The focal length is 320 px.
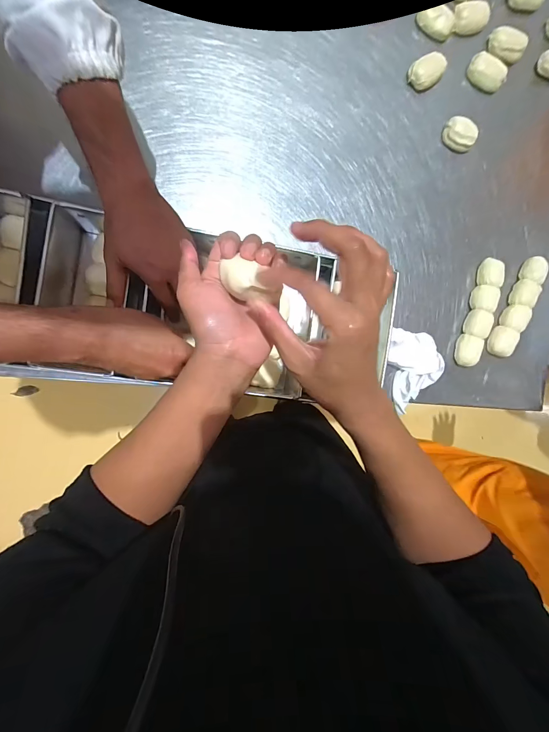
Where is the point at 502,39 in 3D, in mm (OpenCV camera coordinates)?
(408, -585, 581)

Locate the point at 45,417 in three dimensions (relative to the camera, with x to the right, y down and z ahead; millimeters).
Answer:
(-948, 213, 1345)

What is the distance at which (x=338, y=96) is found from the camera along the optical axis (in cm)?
55.4

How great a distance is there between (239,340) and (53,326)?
0.181 m

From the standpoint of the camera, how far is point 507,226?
2.042 feet

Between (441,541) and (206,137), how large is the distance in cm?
64.0

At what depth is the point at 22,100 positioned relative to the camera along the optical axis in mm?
498

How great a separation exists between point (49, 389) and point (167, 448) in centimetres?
130.9

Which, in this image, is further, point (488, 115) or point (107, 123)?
point (488, 115)

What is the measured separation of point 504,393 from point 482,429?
1549 mm

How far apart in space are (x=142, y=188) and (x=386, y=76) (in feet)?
1.647

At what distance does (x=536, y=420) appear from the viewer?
1.758 m

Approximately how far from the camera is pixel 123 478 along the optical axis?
0.285m

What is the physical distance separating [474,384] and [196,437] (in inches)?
21.89

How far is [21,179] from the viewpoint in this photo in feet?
1.739

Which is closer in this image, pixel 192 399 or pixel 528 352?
pixel 192 399

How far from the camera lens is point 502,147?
612 mm

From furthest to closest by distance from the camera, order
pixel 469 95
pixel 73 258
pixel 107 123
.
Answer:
pixel 469 95, pixel 73 258, pixel 107 123

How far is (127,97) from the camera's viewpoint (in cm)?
48.8

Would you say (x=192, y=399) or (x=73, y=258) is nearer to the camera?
(x=192, y=399)

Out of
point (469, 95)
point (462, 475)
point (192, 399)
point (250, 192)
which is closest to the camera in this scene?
point (192, 399)

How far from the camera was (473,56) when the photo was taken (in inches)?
22.68

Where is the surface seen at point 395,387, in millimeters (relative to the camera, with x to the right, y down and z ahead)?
(217, 38, 581)
